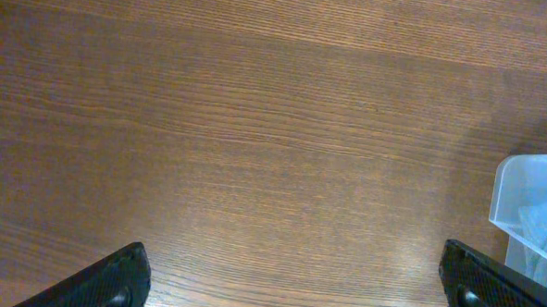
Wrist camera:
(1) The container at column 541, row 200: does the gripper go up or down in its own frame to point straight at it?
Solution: Shift down.
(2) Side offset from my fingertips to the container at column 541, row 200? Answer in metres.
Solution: That's 0.238 metres to the right.
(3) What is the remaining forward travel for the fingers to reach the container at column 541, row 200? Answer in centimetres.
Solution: Around 16.8 centimetres forward.
